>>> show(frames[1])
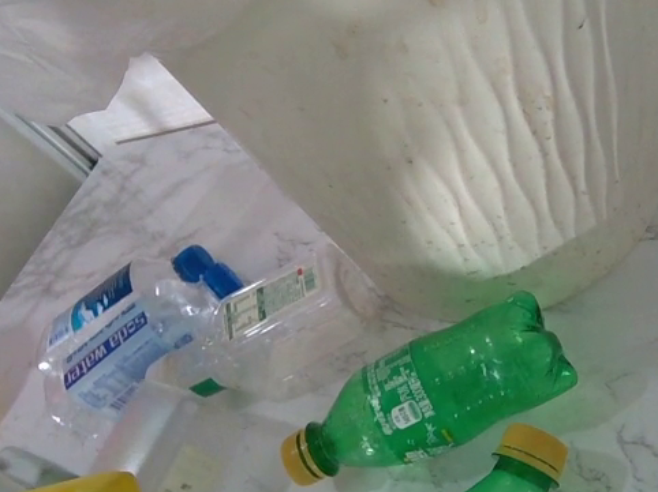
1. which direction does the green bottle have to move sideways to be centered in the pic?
left
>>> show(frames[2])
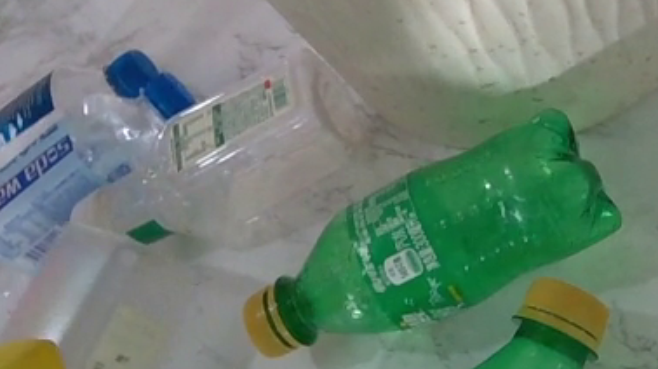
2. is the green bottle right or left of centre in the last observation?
right
